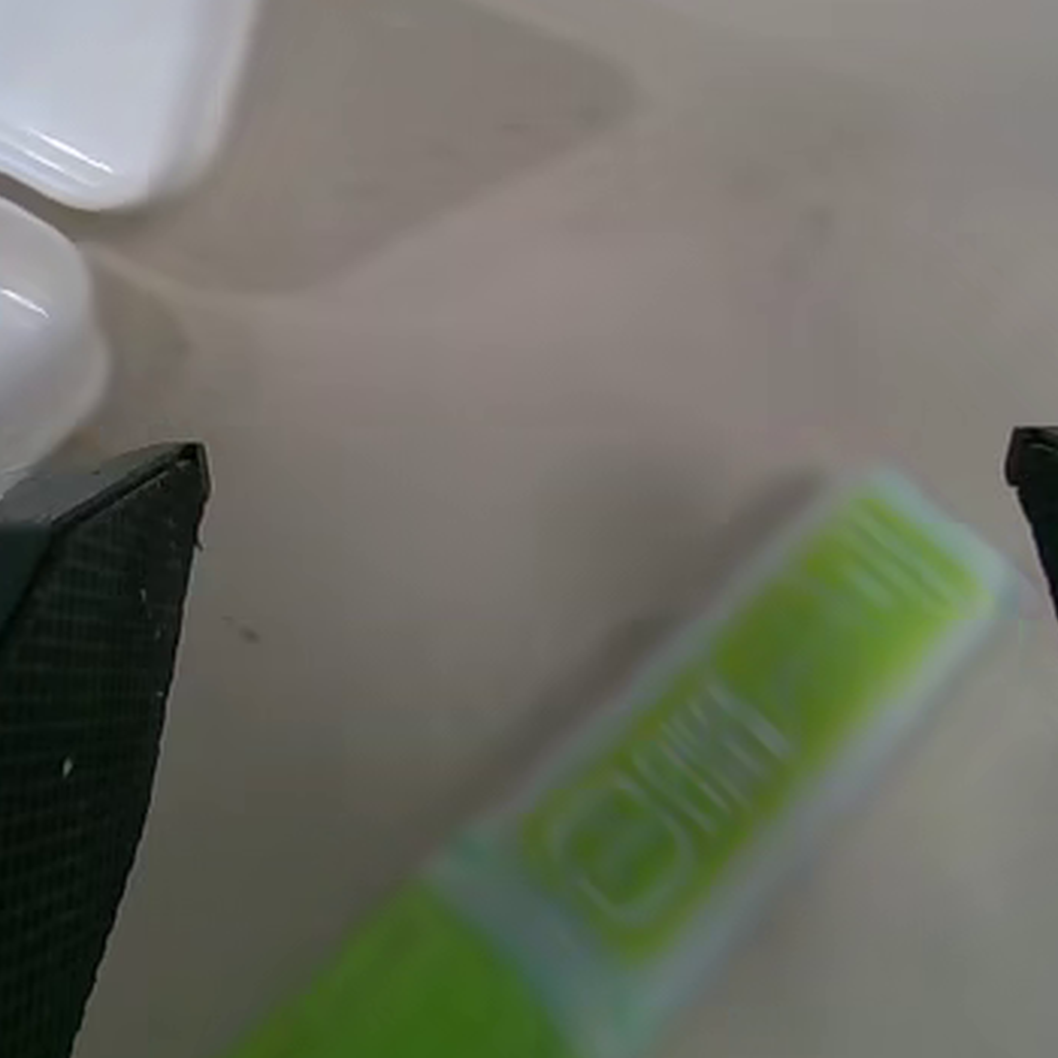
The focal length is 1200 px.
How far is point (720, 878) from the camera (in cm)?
13.0
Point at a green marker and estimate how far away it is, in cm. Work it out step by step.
Pixel: (524, 968)
Edge pixels: (542, 772), (717, 955)
Span in the image = √((717 − 542)² + (955 − 772)²) = 253 px
Physical span ≈ 2.7 cm
Depth = focal length × physical span / span in the image = 1200 × 2.7 / 253 = 12.8 cm
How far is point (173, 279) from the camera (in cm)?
18.4
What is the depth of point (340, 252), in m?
0.192
